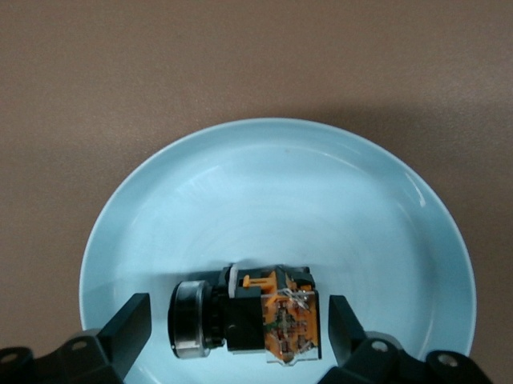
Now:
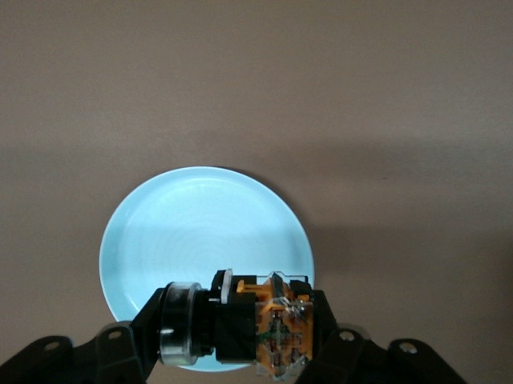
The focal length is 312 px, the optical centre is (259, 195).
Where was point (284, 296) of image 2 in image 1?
moved
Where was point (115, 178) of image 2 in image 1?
[96, 160]
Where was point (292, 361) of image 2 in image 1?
moved
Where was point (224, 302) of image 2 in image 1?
moved
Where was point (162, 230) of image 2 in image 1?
[185, 244]
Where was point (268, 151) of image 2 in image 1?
[368, 87]
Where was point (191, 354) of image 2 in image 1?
moved
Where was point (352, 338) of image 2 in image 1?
on the gripper
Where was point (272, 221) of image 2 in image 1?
[387, 214]
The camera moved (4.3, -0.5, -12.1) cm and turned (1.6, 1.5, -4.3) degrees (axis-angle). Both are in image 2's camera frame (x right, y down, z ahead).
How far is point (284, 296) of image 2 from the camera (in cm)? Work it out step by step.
In image 1: it moved, so can't triangulate
Depth by eye ≈ 12.9 cm
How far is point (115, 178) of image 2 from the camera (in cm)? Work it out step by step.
In image 1: (96, 160)
Lens distortion: small
With the camera's turn undone = (96, 160) rotated by (-1.6, -1.5, 4.3) degrees = (89, 156)
Disparity in x = 89 - 115 = -26 px
Pixels from centre = 89 - 259 = -170 px
Depth = (focal length · move right - pixels from centre · move ahead) / disparity = (312 · 4.3 - (-170) · (-12.1)) / (-26) = (1341.6 - 2057) / (-26) = -715.4 / (-26) = 27.5 cm
